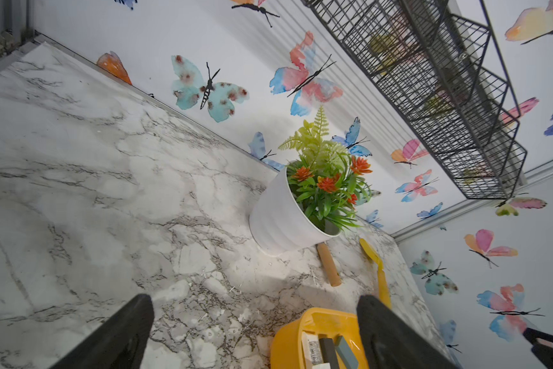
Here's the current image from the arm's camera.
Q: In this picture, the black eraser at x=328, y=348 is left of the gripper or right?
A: right
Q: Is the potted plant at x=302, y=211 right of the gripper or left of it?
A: right
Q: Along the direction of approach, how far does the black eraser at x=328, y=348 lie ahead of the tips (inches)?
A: ~4.8 in
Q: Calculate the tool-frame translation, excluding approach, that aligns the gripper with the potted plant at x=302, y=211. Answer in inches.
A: right by 2.8 in, down by 3.6 in
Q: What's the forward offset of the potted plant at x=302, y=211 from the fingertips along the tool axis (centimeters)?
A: ~19.9 cm
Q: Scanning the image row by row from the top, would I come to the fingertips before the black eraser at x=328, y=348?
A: yes
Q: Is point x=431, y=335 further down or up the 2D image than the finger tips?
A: down
